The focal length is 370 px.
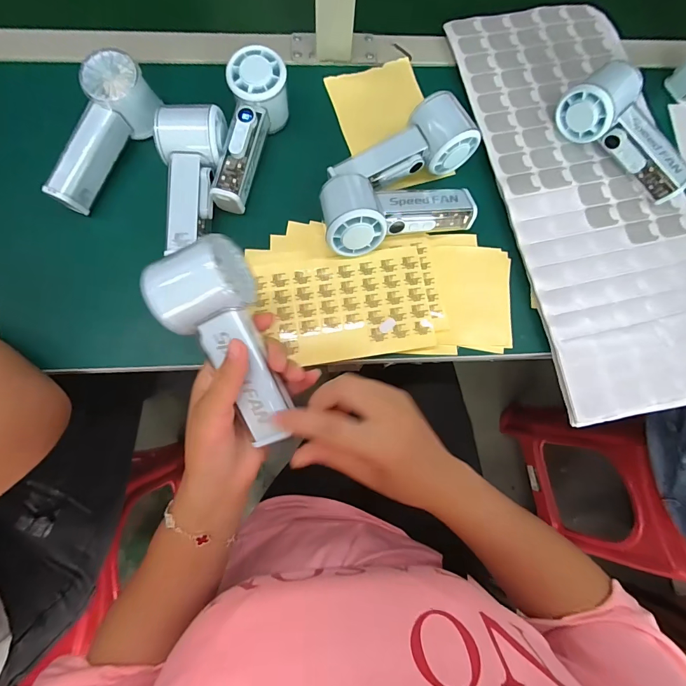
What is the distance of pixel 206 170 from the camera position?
36.2 centimetres

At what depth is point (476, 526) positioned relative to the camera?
1.012 feet

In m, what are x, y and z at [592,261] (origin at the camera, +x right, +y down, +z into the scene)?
(0.260, -0.085, 0.391)

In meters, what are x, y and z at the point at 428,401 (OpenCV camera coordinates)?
(0.122, 0.083, 0.538)

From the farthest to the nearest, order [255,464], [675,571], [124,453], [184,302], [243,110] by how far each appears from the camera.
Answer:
[675,571] → [124,453] → [243,110] → [255,464] → [184,302]

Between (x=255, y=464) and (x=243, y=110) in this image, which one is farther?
(x=243, y=110)

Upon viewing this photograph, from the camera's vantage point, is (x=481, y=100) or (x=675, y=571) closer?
(x=481, y=100)

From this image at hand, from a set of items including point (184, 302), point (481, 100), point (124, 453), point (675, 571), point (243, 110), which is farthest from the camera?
point (675, 571)

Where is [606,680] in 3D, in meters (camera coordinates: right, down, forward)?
(0.171, 0.220, 0.248)

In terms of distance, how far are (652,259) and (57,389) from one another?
604 millimetres

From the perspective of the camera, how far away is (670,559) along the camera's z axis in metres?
0.64

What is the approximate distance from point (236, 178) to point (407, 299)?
0.20 m

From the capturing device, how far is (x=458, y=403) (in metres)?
0.53

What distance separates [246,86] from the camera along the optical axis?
359 millimetres

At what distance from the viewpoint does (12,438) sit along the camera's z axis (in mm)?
291

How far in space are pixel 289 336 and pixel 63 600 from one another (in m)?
0.45

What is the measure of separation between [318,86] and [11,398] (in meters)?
0.44

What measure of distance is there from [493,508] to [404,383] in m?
0.24

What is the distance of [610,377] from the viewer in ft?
1.21

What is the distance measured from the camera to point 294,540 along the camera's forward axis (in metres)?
0.42

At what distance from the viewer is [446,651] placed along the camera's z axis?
233mm

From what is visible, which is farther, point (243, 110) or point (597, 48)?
point (597, 48)

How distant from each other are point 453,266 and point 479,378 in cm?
76.0
